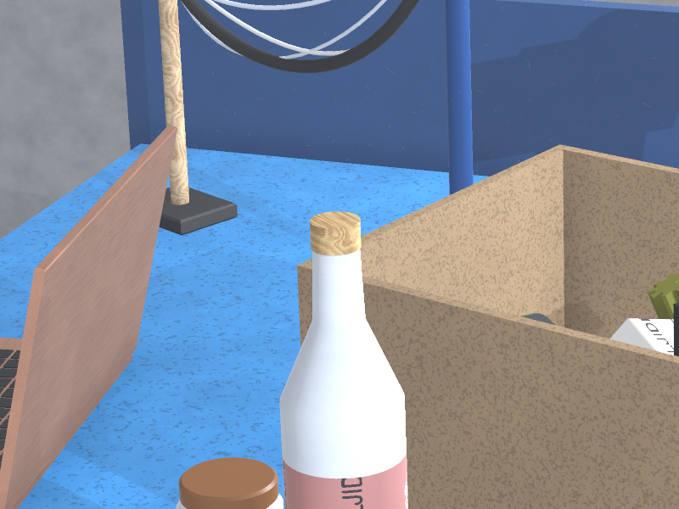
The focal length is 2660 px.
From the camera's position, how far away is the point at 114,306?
6.732 feet

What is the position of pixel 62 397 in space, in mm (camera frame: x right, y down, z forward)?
(-205, 106, 1963)

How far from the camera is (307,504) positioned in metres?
1.606

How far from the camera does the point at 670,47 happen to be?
2460 mm

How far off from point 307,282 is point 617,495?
256 mm

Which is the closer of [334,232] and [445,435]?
[334,232]

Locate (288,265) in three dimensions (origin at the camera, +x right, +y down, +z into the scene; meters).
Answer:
(-0.046, 0.009, 2.368)

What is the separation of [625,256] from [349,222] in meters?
0.415

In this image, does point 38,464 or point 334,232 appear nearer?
point 334,232

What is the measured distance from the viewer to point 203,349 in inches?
86.21

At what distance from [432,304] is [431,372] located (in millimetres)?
47

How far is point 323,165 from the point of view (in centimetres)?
262.5

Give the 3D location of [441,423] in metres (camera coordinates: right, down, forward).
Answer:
(0.065, 0.108, 1.694)

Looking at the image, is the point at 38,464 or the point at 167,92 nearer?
the point at 38,464

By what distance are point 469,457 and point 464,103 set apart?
1.751 feet

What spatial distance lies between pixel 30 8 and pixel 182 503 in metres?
2.831

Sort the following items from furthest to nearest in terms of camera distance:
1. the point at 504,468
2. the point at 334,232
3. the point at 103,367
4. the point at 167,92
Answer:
the point at 167,92 > the point at 103,367 > the point at 504,468 > the point at 334,232

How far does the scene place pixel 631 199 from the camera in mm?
1912

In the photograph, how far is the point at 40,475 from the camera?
1.963 metres

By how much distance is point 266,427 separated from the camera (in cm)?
203.8

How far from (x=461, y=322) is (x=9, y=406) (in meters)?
0.528

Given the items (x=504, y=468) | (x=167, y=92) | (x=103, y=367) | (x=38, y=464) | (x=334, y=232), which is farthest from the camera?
(x=167, y=92)

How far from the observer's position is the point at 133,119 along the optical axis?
270.6 centimetres
